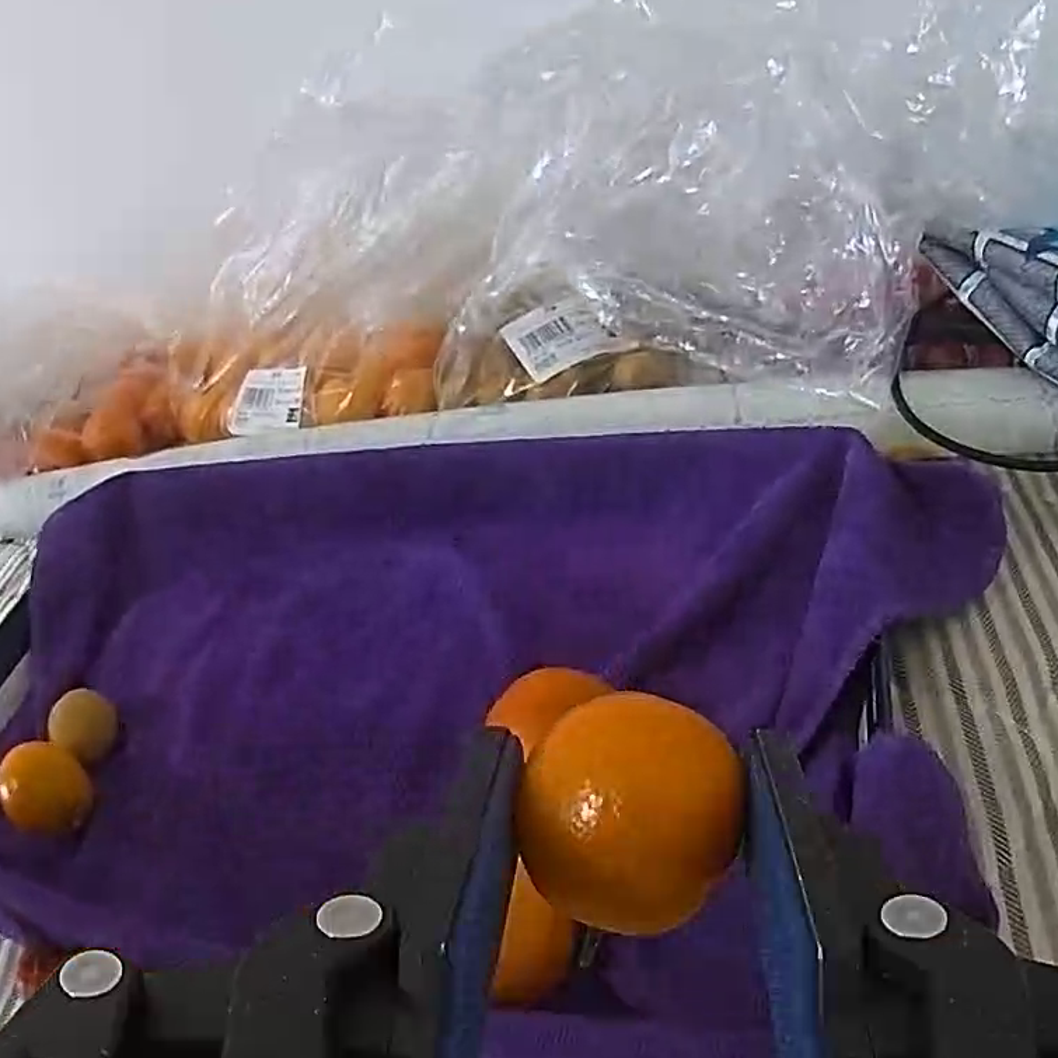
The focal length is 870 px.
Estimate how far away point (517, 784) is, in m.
0.11
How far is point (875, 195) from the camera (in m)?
0.28
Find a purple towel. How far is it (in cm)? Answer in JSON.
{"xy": [299, 639], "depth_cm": 29.3}
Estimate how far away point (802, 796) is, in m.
0.10
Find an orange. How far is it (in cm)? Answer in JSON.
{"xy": [632, 791], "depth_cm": 10.2}
